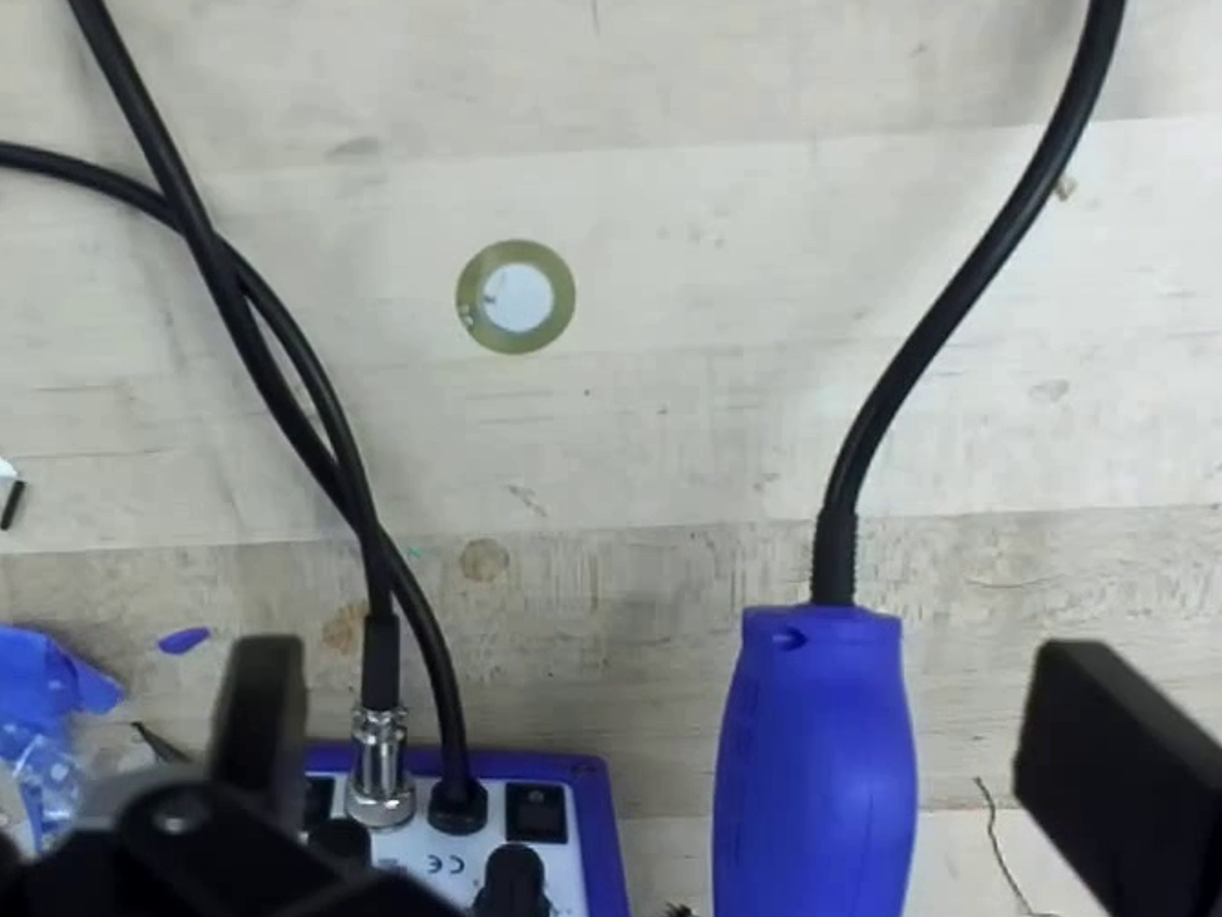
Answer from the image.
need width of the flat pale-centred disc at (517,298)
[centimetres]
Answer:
2.7
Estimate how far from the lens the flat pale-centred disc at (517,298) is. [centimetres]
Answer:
30.4
